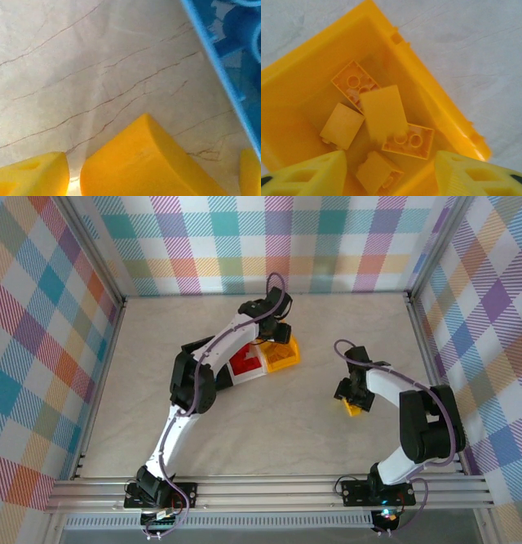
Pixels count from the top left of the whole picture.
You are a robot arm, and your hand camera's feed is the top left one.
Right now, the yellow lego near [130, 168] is 1.5 centimeters from the gripper tips.
